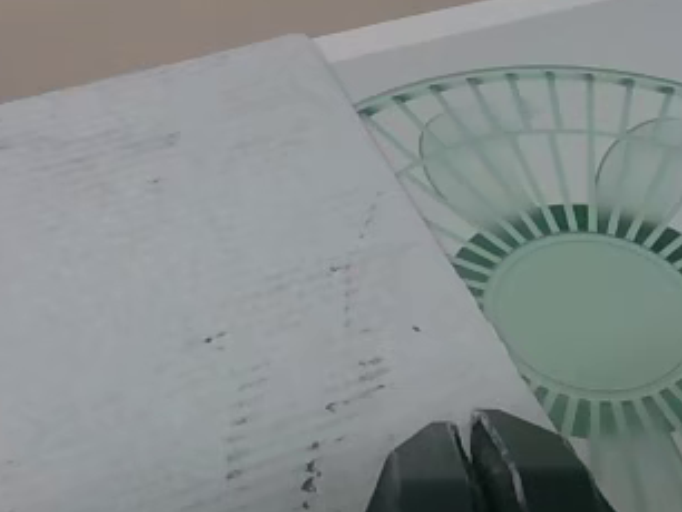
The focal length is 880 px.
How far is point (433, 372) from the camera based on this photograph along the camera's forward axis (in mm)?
110

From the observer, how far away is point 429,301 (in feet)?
0.386

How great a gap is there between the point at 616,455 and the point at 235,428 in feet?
0.151

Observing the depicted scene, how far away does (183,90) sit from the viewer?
0.146 meters

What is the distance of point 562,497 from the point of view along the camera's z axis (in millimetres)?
73

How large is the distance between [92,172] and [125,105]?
1.6 cm

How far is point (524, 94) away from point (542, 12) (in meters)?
0.026

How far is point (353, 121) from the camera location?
14.0 cm

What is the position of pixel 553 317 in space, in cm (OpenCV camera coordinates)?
(2.9, 0.8, 11.5)

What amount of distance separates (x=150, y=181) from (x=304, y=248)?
1.01 inches

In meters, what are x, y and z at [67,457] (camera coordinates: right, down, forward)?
(-0.032, 0.024, 0.103)

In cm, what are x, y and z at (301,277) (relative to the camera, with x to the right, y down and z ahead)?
(-0.5, 0.3, 12.2)

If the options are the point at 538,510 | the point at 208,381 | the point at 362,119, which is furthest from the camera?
the point at 362,119

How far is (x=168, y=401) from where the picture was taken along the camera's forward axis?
108 millimetres

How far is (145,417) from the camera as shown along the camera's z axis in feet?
0.351

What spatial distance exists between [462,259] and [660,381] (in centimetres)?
3.2

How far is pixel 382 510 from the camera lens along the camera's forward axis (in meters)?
0.080

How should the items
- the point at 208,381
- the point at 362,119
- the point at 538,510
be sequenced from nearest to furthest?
the point at 538,510 → the point at 208,381 → the point at 362,119

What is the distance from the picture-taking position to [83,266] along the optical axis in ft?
0.398

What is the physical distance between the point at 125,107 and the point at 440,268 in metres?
0.058

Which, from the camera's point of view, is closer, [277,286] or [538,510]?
[538,510]

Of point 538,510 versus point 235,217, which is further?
point 235,217

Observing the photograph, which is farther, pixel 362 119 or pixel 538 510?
pixel 362 119
